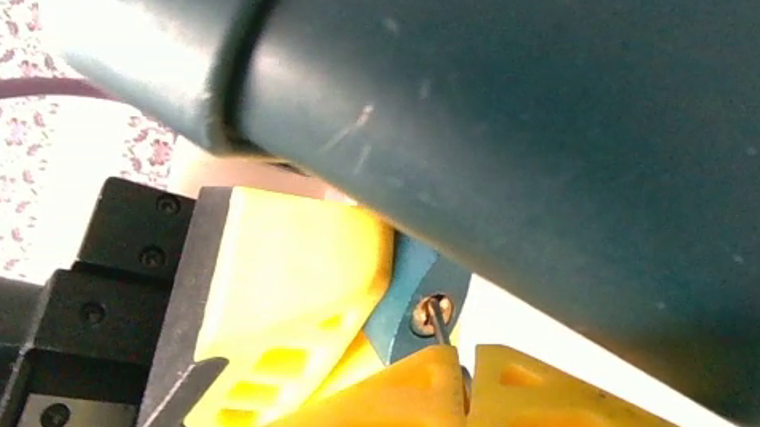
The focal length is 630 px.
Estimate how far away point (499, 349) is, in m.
0.09
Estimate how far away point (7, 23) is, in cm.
63.0
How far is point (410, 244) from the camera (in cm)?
11.5
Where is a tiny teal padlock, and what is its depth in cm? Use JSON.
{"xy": [400, 292], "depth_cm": 11.2}
